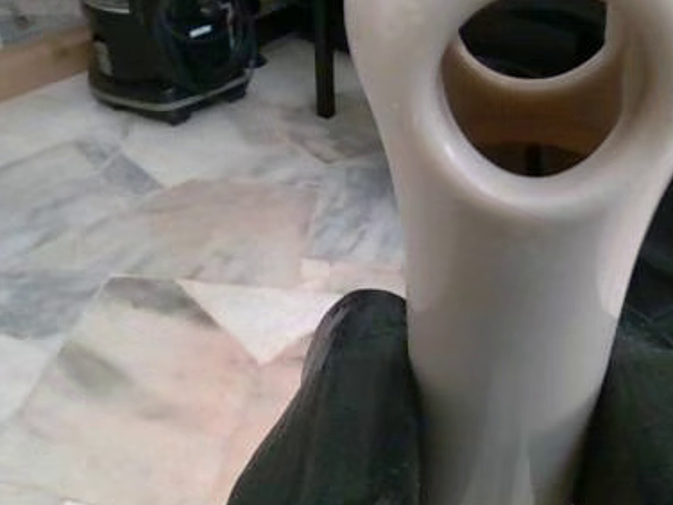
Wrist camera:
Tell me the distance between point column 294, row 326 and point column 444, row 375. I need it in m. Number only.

1.088

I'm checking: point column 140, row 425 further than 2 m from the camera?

no

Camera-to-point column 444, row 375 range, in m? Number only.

0.071

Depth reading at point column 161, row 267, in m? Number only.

1.265

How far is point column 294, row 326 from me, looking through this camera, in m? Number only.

1.151

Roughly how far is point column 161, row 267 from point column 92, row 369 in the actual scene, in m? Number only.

0.235

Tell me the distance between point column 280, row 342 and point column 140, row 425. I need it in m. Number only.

0.232

